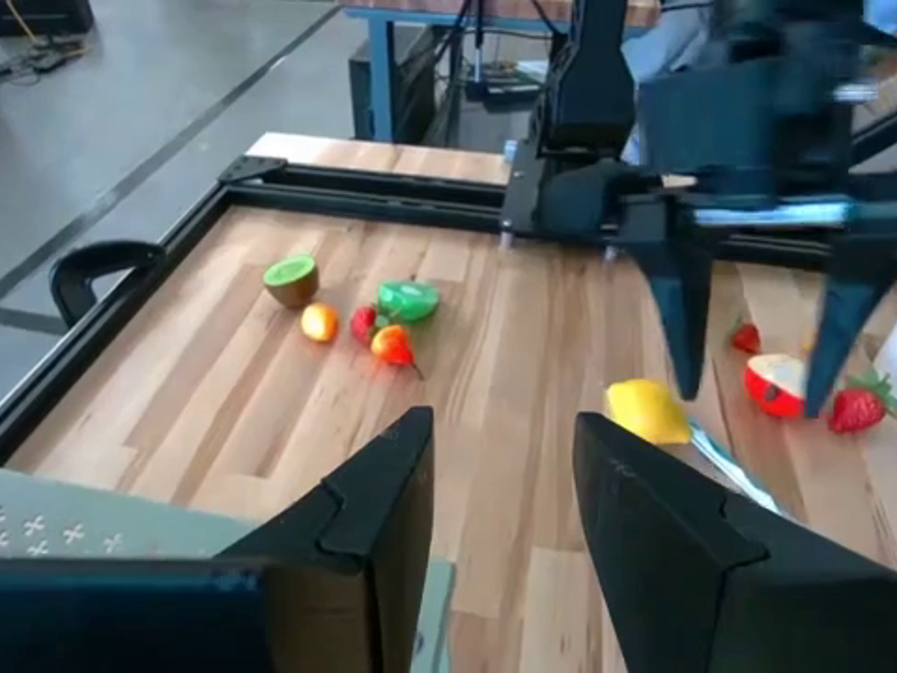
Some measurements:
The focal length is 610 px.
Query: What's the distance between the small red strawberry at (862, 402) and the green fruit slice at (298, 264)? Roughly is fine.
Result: approx. 46 centimeters
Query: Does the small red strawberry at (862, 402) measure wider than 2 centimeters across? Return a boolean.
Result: true
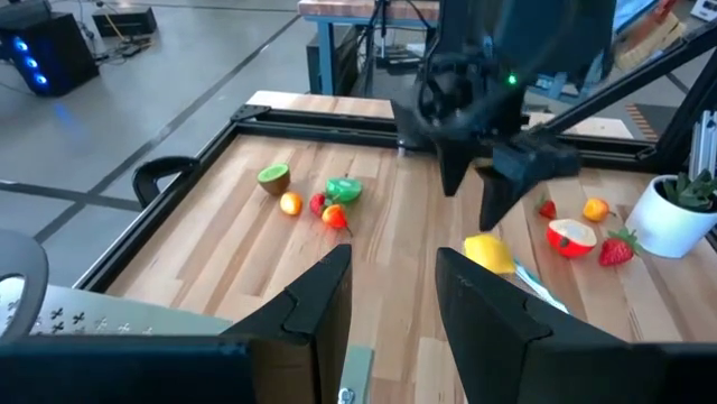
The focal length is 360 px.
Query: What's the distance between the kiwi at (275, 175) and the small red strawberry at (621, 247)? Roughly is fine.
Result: approx. 46 centimeters
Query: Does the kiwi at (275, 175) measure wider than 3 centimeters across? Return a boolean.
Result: true
